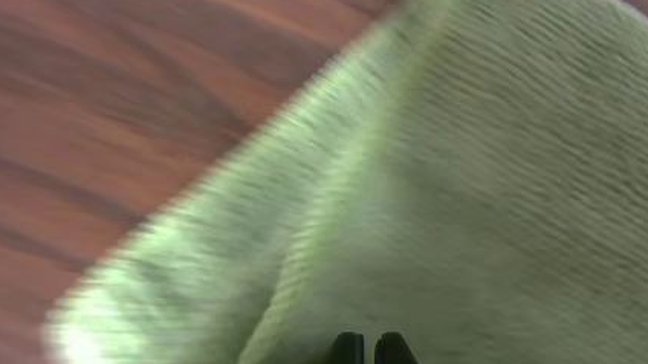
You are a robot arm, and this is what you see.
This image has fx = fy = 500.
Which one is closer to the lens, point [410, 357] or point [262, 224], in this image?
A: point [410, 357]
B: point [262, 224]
A
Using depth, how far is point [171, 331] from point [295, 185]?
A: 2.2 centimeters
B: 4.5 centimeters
B
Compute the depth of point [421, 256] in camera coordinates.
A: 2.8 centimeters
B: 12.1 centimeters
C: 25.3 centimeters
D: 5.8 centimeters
B
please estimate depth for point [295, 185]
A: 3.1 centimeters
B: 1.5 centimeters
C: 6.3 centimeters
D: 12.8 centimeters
D
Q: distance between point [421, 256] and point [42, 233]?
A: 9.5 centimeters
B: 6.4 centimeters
A
